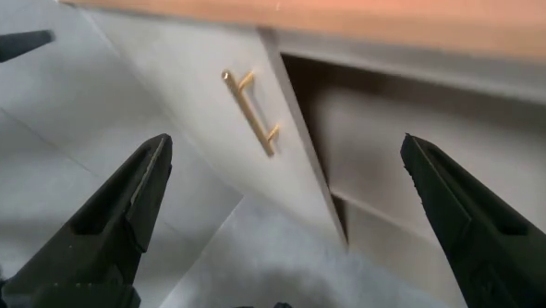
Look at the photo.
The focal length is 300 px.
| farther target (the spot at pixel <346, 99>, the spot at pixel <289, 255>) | the spot at pixel <289, 255> |
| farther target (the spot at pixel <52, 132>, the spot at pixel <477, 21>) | the spot at pixel <52, 132> |
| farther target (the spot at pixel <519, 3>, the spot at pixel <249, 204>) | the spot at pixel <249, 204> |
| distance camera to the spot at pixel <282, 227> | 98.6 centimetres |
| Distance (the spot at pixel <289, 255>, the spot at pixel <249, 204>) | 23.1 centimetres |
